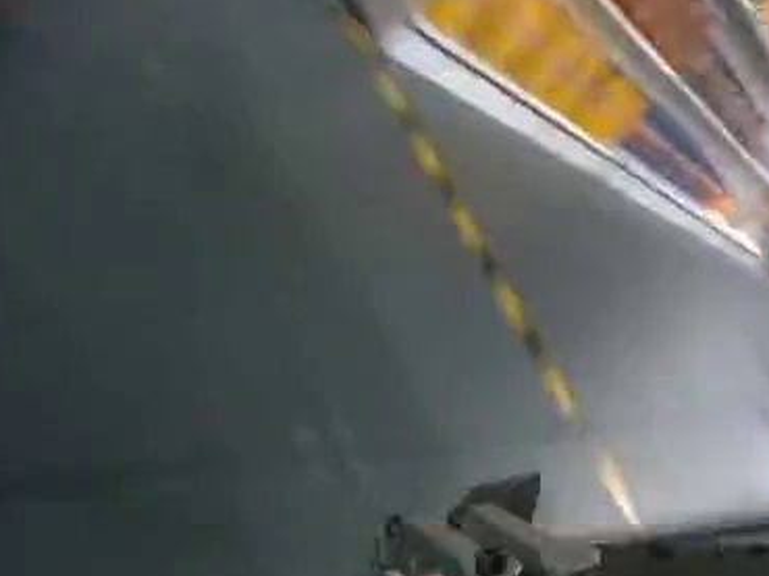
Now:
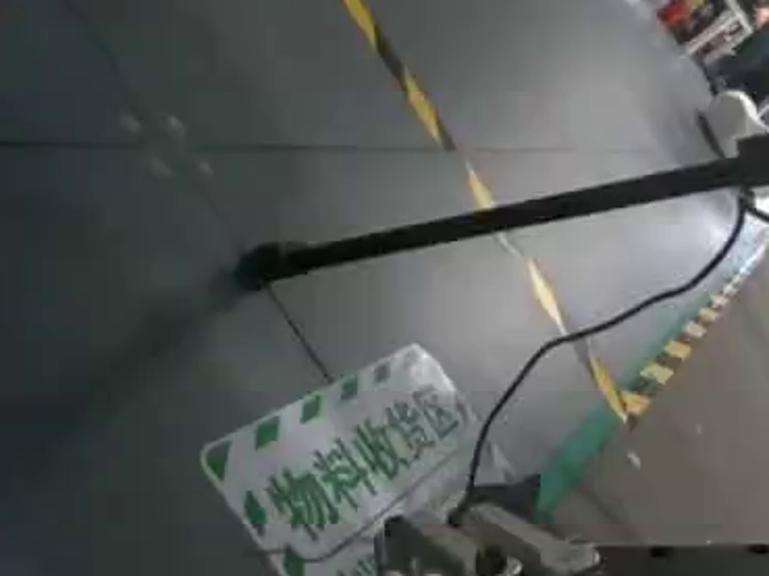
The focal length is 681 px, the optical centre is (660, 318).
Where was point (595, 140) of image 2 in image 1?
[719, 404]
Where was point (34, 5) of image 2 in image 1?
[252, 332]
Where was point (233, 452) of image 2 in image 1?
out of view
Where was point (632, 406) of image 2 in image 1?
out of view
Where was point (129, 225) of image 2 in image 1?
[282, 538]
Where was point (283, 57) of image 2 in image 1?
[442, 353]
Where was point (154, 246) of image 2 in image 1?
[300, 559]
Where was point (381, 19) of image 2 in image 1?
[529, 308]
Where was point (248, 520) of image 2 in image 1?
out of view
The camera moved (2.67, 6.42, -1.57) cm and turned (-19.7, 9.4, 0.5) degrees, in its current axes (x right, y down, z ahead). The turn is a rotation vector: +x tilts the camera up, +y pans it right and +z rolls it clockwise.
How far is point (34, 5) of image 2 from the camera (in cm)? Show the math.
In image 1: (252, 332)
Lens distortion: too large to triangulate
Depth by eye ≈ 51.2 cm
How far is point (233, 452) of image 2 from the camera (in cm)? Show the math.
In image 1: out of view, so can't triangulate
Depth by eye ≈ 47.2 cm
